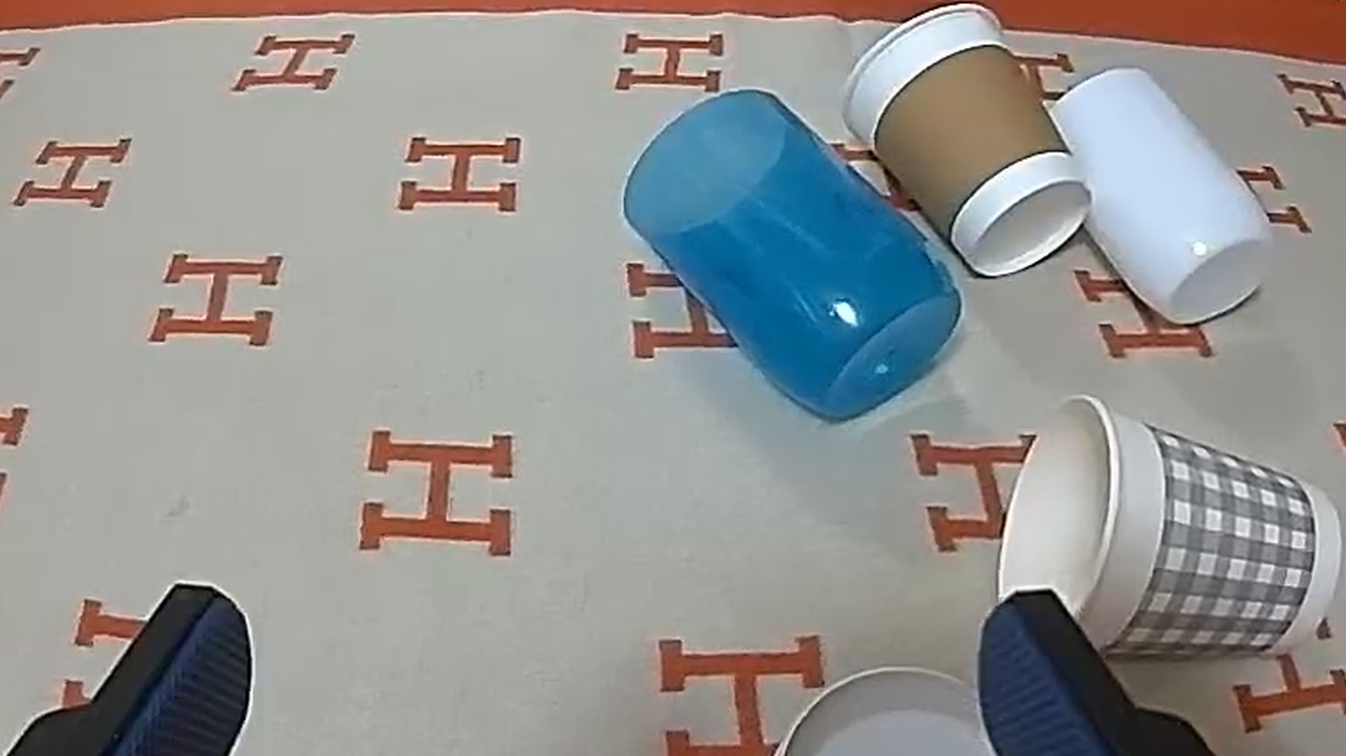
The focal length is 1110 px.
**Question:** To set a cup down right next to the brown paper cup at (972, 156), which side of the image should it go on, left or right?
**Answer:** right

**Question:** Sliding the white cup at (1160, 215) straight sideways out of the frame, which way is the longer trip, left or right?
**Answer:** left

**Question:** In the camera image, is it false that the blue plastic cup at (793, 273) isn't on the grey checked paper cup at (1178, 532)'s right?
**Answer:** no

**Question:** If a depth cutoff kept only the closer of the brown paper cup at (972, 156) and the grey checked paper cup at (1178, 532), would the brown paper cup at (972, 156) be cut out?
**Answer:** yes

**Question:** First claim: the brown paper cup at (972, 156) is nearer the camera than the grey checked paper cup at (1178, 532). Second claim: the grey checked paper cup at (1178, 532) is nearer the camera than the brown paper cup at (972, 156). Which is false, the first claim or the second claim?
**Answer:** the first claim

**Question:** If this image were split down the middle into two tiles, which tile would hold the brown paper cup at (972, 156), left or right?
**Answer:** right

